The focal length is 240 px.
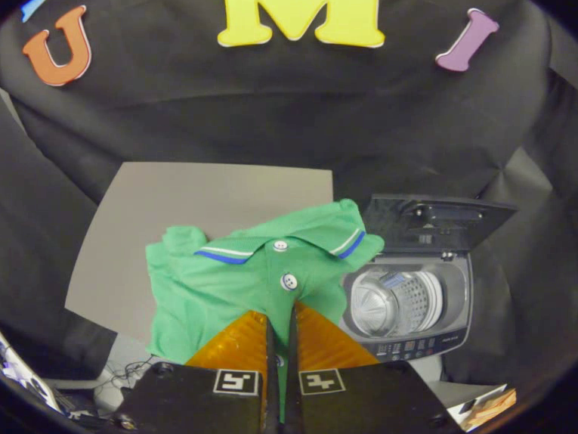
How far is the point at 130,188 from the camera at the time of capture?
31.0 centimetres

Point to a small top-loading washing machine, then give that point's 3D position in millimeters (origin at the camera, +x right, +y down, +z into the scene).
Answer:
(408,296), at (302, 232, 534)

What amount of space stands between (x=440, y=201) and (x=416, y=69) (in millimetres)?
401

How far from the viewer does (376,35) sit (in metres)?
0.34

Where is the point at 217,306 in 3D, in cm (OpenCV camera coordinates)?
(-4.5, 6.5, 13.8)

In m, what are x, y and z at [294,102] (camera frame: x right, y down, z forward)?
(0.015, -0.334, 0.557)

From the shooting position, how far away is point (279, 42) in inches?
15.15

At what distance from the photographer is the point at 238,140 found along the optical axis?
2.261 feet

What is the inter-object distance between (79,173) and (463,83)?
56.17 inches

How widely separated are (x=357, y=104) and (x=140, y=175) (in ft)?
1.79

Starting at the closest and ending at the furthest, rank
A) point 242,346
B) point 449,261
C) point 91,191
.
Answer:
point 242,346 → point 449,261 → point 91,191

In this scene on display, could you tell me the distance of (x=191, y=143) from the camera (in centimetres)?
69.1

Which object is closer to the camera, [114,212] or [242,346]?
[242,346]

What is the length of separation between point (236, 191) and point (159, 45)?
1.536 feet

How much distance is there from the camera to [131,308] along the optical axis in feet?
0.72

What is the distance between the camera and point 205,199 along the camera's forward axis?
1.015ft

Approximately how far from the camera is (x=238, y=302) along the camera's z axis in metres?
0.14

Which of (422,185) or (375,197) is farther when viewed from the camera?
(422,185)

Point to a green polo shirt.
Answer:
(217, 296)
